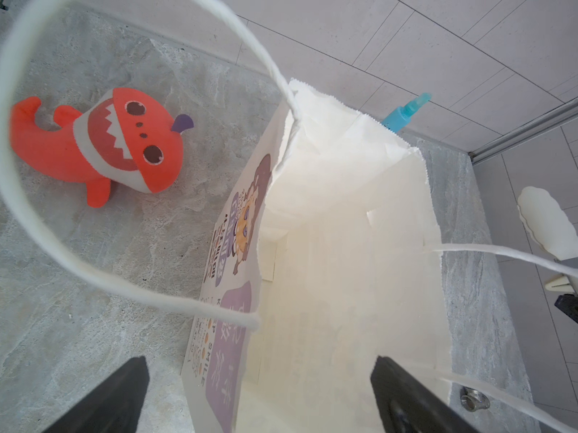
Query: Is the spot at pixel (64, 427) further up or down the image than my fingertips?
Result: down
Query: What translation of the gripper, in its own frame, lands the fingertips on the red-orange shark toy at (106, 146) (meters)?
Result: left by 0.179, up by 0.040 and forward by 0.233
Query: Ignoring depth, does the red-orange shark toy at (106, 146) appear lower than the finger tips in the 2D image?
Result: no
